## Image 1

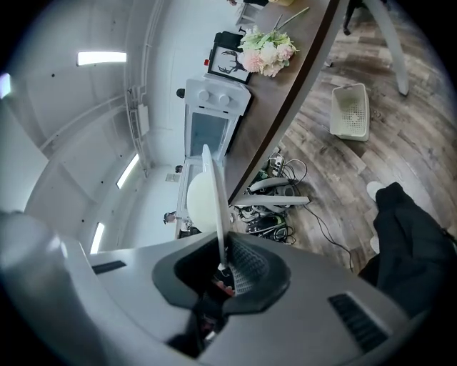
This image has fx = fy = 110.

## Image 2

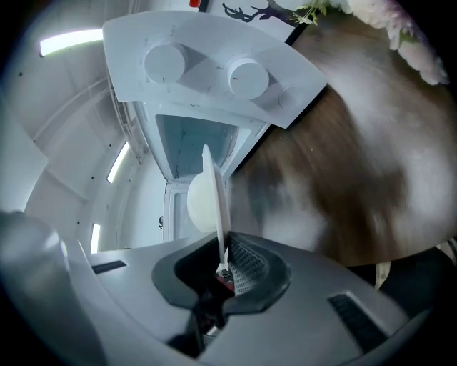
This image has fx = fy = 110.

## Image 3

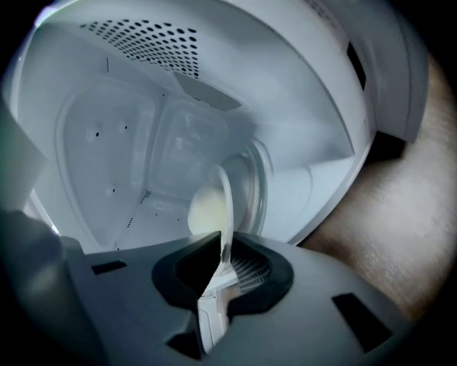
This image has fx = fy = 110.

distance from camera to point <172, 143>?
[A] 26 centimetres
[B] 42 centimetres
[A]
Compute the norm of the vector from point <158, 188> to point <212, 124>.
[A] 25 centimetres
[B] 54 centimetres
[A]
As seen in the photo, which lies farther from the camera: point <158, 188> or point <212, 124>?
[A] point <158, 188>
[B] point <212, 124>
[A]
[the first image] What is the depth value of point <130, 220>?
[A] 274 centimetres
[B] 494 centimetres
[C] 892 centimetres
[A]
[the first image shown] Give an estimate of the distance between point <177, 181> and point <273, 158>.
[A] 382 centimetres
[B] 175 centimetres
[A]
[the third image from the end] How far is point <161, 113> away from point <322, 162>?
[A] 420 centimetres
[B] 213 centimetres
[A]
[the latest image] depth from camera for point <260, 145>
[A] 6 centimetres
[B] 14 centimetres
[B]
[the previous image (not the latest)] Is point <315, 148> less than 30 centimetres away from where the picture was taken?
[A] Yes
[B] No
[A]
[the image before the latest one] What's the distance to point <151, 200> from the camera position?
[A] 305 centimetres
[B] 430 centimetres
[A]
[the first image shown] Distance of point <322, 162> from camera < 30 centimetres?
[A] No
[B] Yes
[A]
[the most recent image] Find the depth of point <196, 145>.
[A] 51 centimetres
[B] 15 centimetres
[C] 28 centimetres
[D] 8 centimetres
[C]
